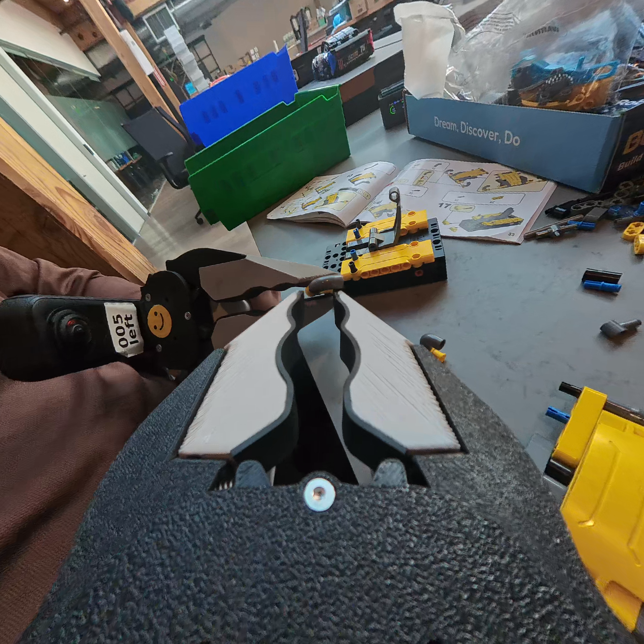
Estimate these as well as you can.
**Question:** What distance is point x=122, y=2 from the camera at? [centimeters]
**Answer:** Close to 382.1 cm.

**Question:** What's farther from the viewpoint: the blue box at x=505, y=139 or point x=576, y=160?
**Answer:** The more distant is the blue box at x=505, y=139.

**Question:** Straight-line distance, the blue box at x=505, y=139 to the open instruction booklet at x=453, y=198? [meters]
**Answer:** About 0.071 m, straight-line.

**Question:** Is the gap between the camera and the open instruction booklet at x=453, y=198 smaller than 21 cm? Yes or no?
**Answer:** no

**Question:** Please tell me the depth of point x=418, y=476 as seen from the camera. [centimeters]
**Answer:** Somewhere near 6.1 cm.

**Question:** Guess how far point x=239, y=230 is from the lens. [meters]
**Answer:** It's 2.443 m away.

